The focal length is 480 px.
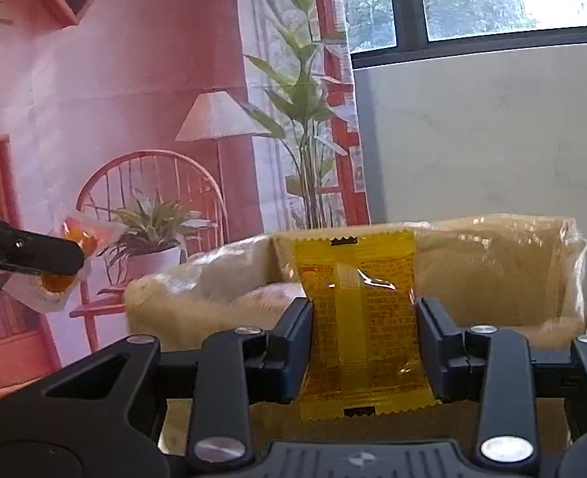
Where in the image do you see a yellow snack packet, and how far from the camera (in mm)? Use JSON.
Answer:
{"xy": [359, 318], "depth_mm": 124}

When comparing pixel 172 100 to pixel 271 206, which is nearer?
pixel 172 100

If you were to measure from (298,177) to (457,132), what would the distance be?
1.847 feet

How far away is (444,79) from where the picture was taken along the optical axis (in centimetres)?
148.4

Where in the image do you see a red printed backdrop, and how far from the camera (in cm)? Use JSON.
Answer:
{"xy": [103, 81], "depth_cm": 104.1}

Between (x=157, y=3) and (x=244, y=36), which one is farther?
(x=244, y=36)

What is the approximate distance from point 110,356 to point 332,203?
137.1cm

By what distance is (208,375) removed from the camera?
0.267ft

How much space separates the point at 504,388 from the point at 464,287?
32.4 cm

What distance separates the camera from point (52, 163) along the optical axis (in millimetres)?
1000

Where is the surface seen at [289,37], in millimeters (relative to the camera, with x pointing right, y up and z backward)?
(-21, 565, -1302)

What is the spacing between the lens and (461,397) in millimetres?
93

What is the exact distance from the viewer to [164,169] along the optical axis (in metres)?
1.154

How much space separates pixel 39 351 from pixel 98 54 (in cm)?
69.5

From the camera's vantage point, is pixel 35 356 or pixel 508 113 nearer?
pixel 35 356

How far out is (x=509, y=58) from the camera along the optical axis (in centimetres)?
136.4

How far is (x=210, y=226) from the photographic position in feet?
4.076

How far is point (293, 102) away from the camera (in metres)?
1.333

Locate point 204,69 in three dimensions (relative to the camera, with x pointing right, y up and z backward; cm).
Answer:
(-23.4, 42.0, -117.8)
